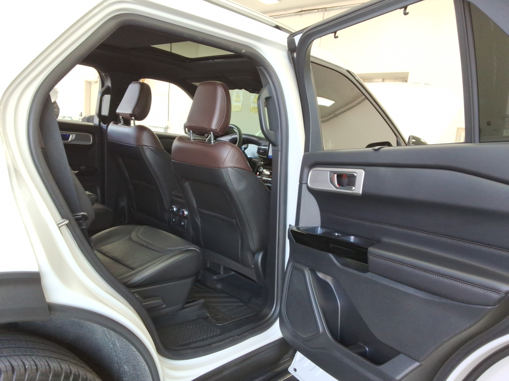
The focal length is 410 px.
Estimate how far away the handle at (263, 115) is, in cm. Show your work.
Edge pixels: (264, 86), (273, 146)
Physical span ≈ 24.2 cm
Span in pixels = √((273 - 264)² + (146 - 86)²) = 61 px
Distance from the camera = focal length × physical span / span in pixels = 410 × 24.2 / 61 = 162.7 cm
